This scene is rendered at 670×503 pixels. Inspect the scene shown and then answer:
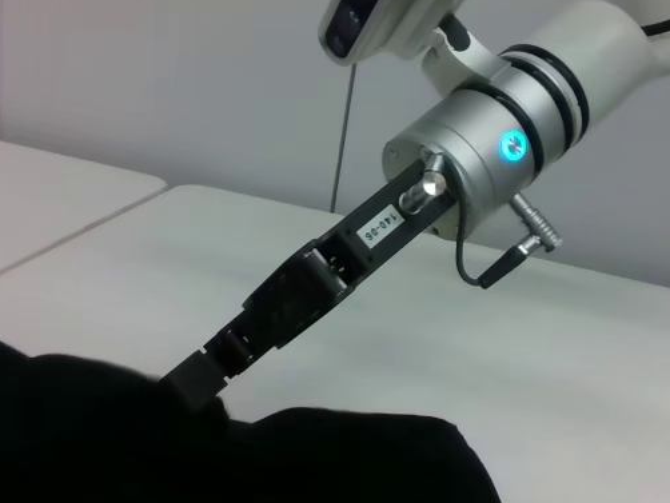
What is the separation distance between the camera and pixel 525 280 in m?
0.724

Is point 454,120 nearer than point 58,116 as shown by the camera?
Yes

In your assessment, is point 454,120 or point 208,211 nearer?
point 454,120

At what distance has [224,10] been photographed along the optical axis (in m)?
0.804

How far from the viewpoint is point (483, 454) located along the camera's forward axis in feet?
1.469

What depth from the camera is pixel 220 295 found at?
0.594m

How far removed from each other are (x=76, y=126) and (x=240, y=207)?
0.719 feet

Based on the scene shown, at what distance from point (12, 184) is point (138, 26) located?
208 millimetres

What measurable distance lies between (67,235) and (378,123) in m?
0.323

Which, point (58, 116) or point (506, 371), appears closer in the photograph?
point (506, 371)

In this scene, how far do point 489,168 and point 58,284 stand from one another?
13.53 inches

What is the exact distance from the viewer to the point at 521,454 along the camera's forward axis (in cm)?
45.4

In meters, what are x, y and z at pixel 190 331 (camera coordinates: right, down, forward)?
(-0.095, 0.053, 0.532)

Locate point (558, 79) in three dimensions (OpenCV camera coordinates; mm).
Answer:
(101, -78, 369)

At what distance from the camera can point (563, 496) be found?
42.2 centimetres

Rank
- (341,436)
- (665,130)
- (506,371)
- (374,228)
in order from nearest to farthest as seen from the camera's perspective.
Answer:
(374,228) < (341,436) < (506,371) < (665,130)

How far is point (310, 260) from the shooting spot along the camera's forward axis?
0.326 metres

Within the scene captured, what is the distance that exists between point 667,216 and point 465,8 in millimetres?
275

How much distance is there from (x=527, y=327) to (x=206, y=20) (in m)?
0.440

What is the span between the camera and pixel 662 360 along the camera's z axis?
0.605m

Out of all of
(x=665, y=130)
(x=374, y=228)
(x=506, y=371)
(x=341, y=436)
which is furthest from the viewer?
(x=665, y=130)

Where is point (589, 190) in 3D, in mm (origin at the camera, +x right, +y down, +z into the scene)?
(245, -59, 789)

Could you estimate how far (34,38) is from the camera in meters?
0.851
